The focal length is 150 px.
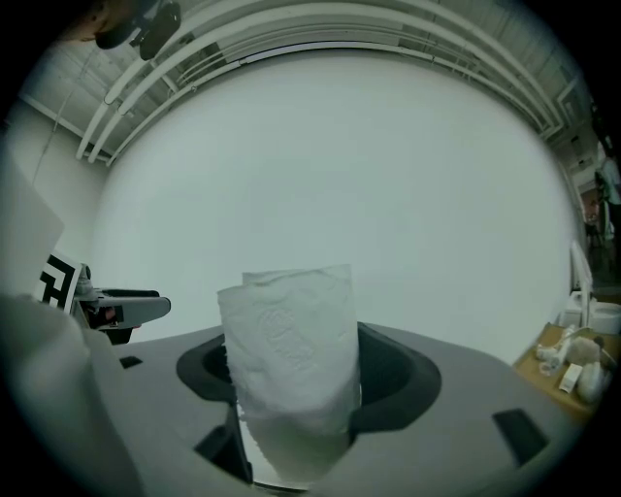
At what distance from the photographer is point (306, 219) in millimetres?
342

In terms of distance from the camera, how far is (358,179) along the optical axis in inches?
13.55

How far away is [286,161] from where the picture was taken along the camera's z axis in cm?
37.4

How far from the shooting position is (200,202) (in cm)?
38.9

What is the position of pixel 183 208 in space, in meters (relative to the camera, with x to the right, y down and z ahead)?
(-0.427, -0.139, 0.397)

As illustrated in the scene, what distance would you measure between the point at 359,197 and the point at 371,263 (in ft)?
0.53

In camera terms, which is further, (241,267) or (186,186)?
(186,186)

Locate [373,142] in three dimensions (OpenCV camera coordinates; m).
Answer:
(0.186, -0.317, 0.358)

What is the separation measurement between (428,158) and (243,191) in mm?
563

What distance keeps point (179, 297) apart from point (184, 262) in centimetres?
11.1

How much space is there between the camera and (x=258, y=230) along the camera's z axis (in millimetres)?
351

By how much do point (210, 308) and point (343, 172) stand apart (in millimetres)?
506

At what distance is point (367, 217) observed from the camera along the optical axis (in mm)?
328

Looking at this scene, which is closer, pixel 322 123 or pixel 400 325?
pixel 400 325

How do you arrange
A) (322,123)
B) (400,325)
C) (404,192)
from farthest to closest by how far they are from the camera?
(322,123), (404,192), (400,325)

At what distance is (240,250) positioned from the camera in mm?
348

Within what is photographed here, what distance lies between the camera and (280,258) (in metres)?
0.33
